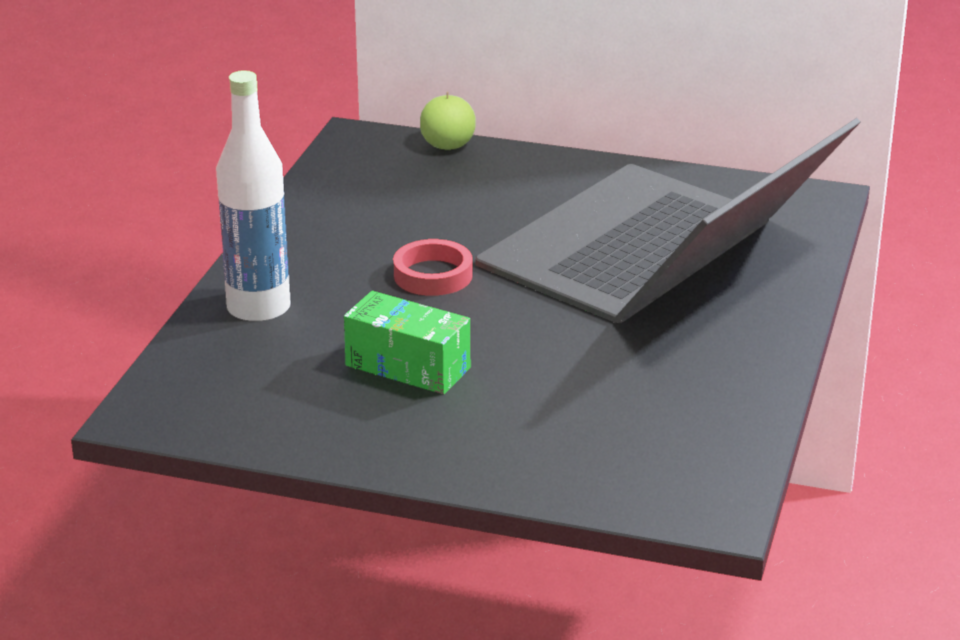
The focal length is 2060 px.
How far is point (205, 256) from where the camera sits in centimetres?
381.2

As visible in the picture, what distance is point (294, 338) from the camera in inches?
95.49

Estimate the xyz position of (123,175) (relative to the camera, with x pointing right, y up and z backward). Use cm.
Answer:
(-70.7, 28.7, -408.9)

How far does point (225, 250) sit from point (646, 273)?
20.23 inches

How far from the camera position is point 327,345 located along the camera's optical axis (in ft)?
7.913

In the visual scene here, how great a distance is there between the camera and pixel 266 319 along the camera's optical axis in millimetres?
2462

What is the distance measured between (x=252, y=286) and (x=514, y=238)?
361 millimetres

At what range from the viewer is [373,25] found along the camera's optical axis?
300.3 cm

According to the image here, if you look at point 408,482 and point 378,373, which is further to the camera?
point 378,373

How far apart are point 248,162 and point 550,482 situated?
1.710ft

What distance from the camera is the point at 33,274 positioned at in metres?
3.757

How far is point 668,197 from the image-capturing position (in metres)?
2.695

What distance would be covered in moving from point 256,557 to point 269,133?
1.410m

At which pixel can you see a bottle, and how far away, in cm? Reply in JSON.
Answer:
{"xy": [251, 212], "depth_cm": 238.3}

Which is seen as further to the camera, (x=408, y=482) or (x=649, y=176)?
(x=649, y=176)

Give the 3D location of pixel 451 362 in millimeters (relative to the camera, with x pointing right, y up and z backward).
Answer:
(-32, -48, -2319)

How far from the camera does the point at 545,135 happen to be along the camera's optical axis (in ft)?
9.887
